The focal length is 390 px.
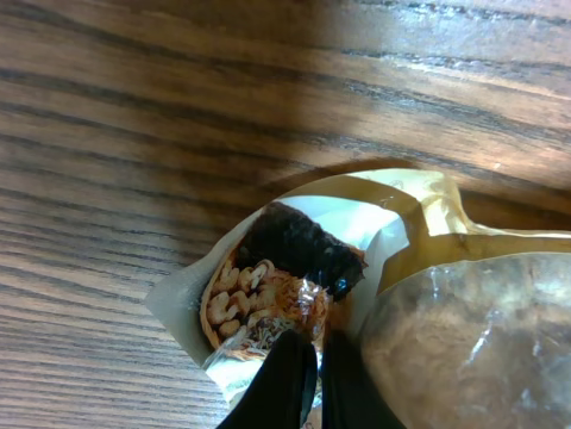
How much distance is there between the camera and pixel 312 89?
0.068 meters

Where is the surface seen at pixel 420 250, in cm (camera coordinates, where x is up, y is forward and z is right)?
(-0.8, 8.0, 2.8)

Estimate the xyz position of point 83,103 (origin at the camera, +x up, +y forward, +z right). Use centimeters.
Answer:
(2.0, 6.9, -3.5)

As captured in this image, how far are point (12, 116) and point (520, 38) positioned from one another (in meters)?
0.090

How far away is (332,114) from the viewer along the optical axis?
0.070m

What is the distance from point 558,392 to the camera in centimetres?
9.4

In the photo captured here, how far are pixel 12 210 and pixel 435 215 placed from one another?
8.5cm

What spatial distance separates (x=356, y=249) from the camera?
0.080 meters

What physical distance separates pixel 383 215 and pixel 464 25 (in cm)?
3.6

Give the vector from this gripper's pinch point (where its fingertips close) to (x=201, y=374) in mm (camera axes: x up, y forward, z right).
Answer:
(-8, 6, -25)

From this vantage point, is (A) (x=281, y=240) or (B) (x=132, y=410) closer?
(A) (x=281, y=240)

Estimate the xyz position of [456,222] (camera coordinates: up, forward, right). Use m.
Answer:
(-0.002, 0.077, 0.035)

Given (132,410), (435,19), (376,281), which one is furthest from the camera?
(132,410)

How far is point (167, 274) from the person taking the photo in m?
0.087

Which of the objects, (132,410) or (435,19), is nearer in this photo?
(435,19)

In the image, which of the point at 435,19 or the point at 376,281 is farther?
the point at 376,281

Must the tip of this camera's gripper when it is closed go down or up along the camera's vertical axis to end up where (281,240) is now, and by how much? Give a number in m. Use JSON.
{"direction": "up", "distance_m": 0.029}

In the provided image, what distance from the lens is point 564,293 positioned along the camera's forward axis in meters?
0.081

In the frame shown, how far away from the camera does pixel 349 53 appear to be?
65 millimetres

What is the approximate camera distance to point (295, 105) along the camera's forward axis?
69mm

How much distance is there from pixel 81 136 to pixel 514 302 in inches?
3.73

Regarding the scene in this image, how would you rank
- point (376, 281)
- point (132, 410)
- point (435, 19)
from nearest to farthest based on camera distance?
point (435, 19) < point (376, 281) < point (132, 410)

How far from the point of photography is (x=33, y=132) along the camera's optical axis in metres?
0.072

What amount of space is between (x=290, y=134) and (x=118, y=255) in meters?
0.046

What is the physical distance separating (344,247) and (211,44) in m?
0.045

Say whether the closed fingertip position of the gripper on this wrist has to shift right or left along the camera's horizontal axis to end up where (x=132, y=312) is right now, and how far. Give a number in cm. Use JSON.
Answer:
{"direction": "left", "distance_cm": 3.9}

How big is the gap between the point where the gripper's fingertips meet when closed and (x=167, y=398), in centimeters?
4.1
